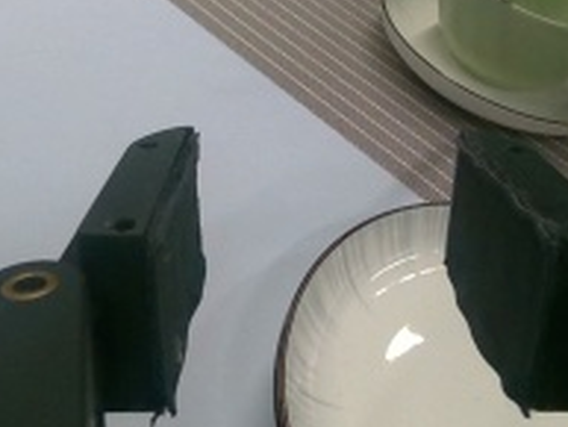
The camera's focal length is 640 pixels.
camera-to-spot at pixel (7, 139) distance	30.2 cm.
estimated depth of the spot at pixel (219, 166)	31.9 cm.
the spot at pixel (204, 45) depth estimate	37.9 cm.
